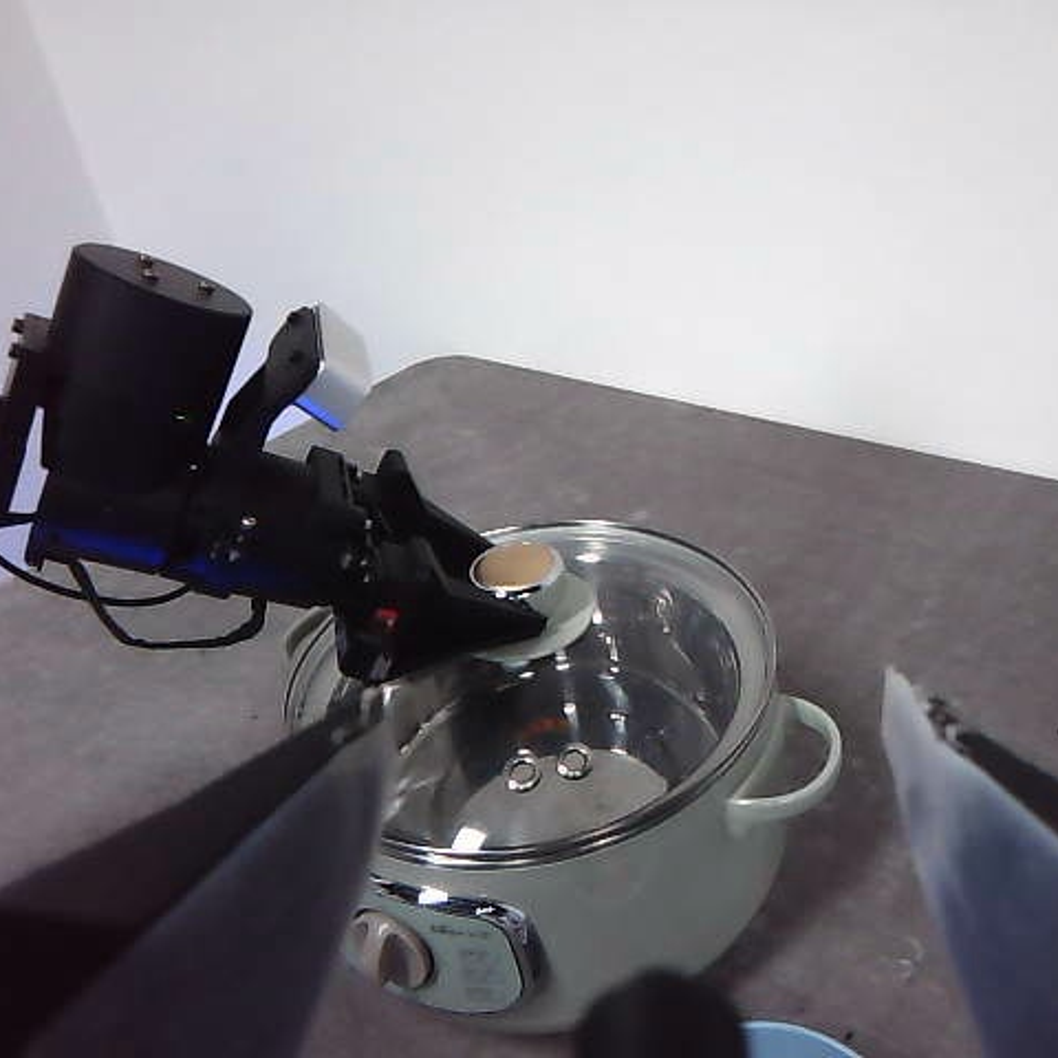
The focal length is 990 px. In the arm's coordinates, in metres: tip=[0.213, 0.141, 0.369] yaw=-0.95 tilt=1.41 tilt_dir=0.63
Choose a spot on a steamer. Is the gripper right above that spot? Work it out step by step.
Steamer: at (629, 904)
Where the gripper would land: below the image
Error right in the image ≈ -0.014 m
Error up in the image ≈ 0.171 m
Image right, in the arm's axes = (cos(yaw), sin(yaw)) = (cos(-0.95), sin(-0.95)) = (0.582, -0.813)
Image up, in the arm's axes = (-sin(yaw), cos(yaw)) = (0.813, 0.582)
Move = error right * image right + error up * image up = -0.014 * (0.582, -0.813) + 0.171 * (0.813, 0.582) = (0.131, 0.111) m
New position = tip + move = (0.213, 0.141) + (0.131, 0.111) = (0.344, 0.252) m
Length of the move = sqrt(0.131^2 + 0.111^2) = 0.172 m
Lined up (within 0.02 m)? 0.172 >= 0.02, so no
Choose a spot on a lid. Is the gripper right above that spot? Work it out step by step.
Lid: at (651, 664)
Where the gripper would land: below the image
Error right in the image ≈ -0.004 m
Error up in the image ≈ 0.338 m
Image right, in the arm's axes = (cos(yaw), sin(yaw)) = (cos(-0.95), sin(-0.95)) = (0.582, -0.813)
Image up, in the arm's axes = (-sin(yaw), cos(yaw)) = (0.813, 0.582)
Move = error right * image right + error up * image up = -0.004 * (0.582, -0.813) + 0.338 * (0.813, 0.582) = (0.272, 0.200) m
New position = tip + move = (0.213, 0.141) + (0.272, 0.200) = (0.485, 0.341) m
Length of the move = sqrt(0.272^2 + 0.200^2) = 0.338 m
Lined up (within 0.02 m)? 0.338 >= 0.02, so no
